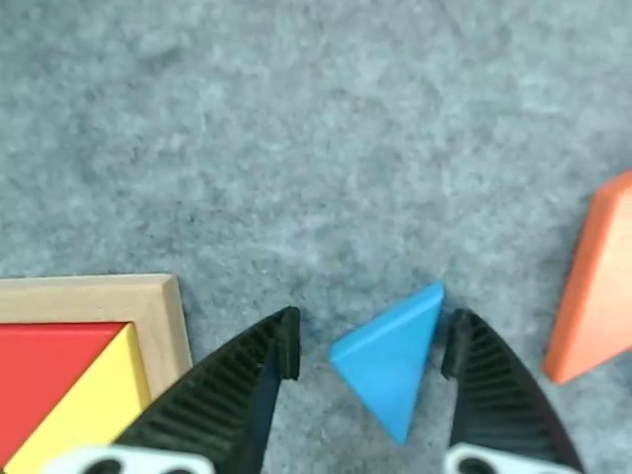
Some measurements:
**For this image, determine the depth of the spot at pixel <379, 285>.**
5in, roughly.

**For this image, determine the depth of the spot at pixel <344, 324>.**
5in, roughly.

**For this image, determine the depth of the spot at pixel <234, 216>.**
4in, roughly.

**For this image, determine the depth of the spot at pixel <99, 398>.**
5in, roughly.

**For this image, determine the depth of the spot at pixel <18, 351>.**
5in, roughly.

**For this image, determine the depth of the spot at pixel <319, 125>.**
4in, roughly.

